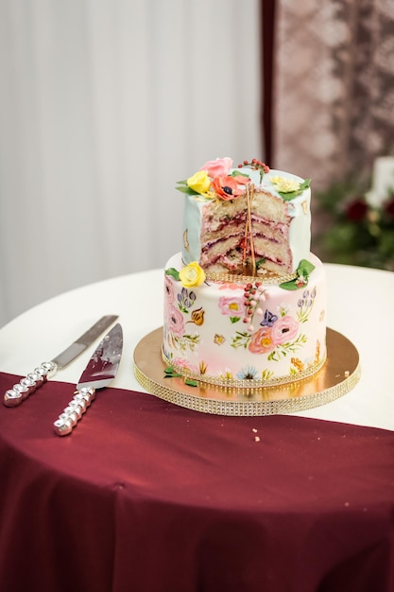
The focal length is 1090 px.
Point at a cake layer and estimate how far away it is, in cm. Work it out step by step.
Position in the image: (246, 327)
Endpoints: (164, 329), (325, 327)
Size in the image = sqrt((325 - 164)^2 + (329 - 327)^2) = 161 px
True size ≈ 19.9 cm
Depth = focal length * true size / size in the image = 1090 * 19.9 / 161 = 134.7 cm
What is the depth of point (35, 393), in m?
1.361
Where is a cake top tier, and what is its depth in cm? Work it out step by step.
Position in the image: (240, 180)
Endpoints: (178, 182), (309, 182)
Size in the image = 309 - 178 = 131 px
True size ≈ 16.6 cm
Depth = focal length * true size / size in the image = 1090 * 16.6 / 131 = 138.1 cm
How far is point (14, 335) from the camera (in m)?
1.538
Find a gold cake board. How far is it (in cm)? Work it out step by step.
Position in the image: (250, 397)
Endpoints: (139, 382), (356, 382)
Size in the image = 356 - 139 = 217 px
True size ≈ 26.9 cm
Depth = focal length * true size / size in the image = 1090 * 26.9 / 217 = 135.1 cm
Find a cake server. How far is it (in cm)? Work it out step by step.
Position in the image: (93, 380)
Endpoints: (59, 435), (121, 327)
Size in the image = sqrt((121 - 59)^2 + (435 - 327)^2) = 125 px
True size ≈ 15.7 cm
Depth = focal length * true size / size in the image = 1090 * 15.7 / 125 = 136.9 cm
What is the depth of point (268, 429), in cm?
127.9
